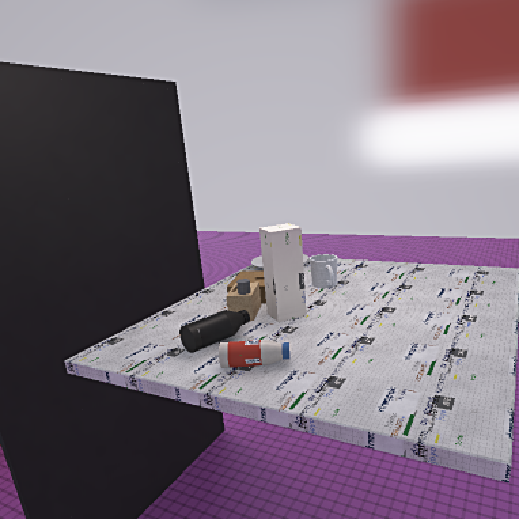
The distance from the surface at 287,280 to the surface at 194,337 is 9.5 inches.
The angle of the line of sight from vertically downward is 76°.
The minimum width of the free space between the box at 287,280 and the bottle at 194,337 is 2.6 inches.
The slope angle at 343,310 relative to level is 0°.
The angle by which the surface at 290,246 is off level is 90°.
